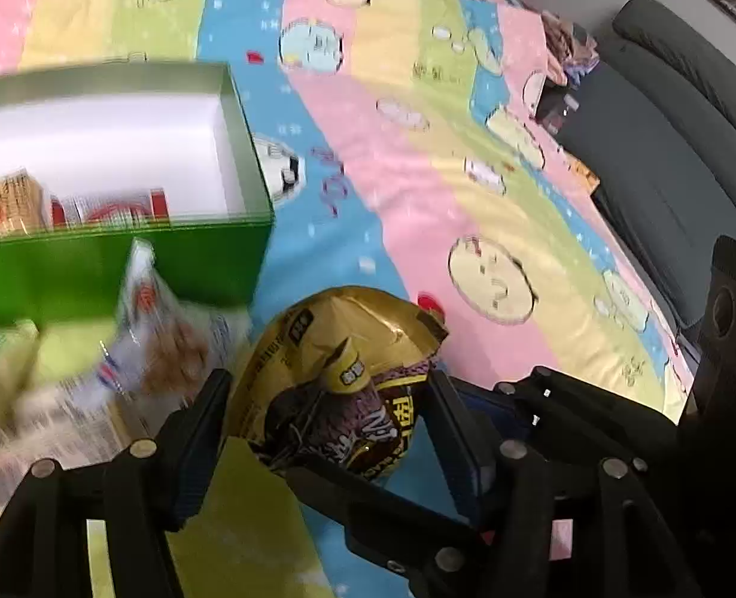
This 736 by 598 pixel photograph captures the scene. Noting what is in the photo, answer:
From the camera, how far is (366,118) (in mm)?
411

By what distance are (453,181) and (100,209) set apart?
354mm

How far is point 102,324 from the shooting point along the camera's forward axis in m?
0.16

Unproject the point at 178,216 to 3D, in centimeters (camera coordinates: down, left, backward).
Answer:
(-5.6, 13.0, -22.3)

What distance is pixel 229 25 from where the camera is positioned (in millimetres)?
373

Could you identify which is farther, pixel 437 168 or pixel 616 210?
pixel 616 210

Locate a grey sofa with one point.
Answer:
(692, 131)

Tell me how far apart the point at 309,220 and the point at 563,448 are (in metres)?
0.23

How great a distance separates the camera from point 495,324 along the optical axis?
287 millimetres

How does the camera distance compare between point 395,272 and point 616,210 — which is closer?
point 395,272

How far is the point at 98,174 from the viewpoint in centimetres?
21.1

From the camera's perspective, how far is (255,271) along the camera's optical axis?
0.589 feet

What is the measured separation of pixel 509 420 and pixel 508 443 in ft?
0.13

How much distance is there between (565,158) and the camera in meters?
0.69

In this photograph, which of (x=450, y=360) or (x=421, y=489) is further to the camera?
(x=450, y=360)

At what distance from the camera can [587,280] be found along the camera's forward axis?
1.371 feet

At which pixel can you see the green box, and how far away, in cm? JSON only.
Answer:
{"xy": [63, 264], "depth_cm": 11.7}

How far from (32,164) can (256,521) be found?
1.008 ft

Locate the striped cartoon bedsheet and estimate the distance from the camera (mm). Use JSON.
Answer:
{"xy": [392, 180], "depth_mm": 347}

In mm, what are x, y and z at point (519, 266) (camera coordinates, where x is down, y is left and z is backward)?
(-32, -156, -354)

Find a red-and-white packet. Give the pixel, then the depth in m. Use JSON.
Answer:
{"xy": [111, 208], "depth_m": 0.186}

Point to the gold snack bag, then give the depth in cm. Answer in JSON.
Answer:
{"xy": [332, 372], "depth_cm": 10.4}
